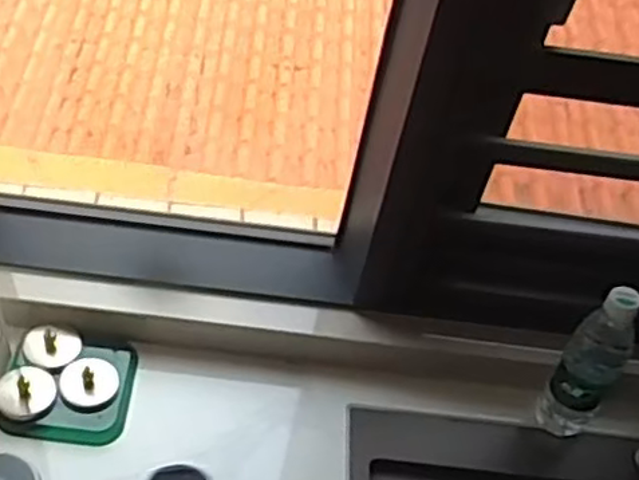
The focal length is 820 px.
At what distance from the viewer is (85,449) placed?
89.1 cm

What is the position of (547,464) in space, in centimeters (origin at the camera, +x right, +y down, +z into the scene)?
(28.0, 28.0, 101.1)

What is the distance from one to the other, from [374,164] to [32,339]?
45.7cm

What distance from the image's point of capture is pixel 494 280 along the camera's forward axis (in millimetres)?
1060

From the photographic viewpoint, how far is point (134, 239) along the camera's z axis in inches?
41.07

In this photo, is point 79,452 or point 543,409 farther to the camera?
point 543,409

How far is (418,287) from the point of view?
102.0 centimetres

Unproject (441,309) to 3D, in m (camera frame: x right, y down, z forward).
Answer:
(0.152, 0.090, 1.041)

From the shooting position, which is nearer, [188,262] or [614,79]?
[614,79]

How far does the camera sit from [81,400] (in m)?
0.914

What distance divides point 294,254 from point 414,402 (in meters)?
0.237

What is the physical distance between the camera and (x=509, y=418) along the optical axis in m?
1.018

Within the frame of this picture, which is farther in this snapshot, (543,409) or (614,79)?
(543,409)

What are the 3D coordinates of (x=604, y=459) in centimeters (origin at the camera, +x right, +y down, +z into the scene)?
(34.6, 26.9, 100.2)

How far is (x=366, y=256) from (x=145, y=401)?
31.5 centimetres

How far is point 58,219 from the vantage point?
1.034 m

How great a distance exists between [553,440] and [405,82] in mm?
493

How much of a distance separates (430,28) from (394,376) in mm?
436

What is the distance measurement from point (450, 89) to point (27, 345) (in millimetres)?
570

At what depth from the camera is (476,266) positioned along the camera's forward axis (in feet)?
3.477

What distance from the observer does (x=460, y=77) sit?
0.781m
